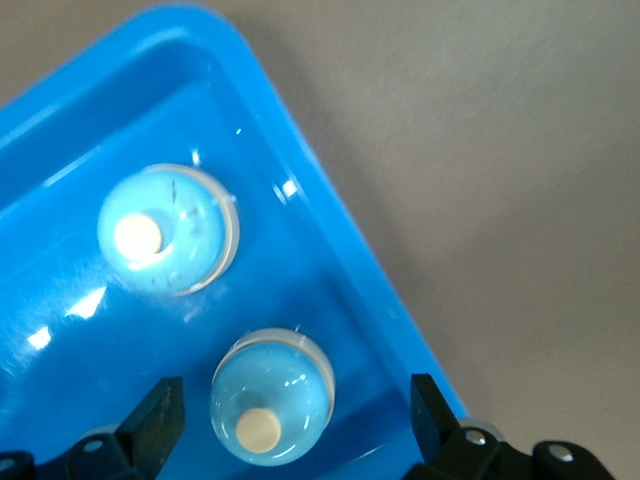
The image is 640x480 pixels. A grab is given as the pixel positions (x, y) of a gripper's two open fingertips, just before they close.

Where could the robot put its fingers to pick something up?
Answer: [[160, 150], [200, 312]]

